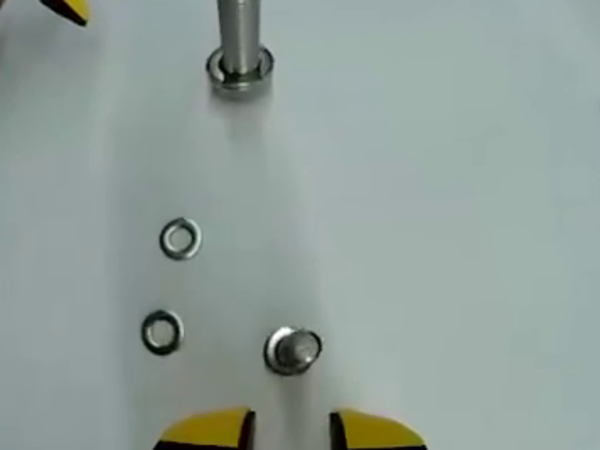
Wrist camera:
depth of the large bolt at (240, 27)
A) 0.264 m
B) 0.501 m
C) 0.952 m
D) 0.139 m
D
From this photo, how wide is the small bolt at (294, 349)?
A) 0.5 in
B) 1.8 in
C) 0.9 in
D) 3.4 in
C
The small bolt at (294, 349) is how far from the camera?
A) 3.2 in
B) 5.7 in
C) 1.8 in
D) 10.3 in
B
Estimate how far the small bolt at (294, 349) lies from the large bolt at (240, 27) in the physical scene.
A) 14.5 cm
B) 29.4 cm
A
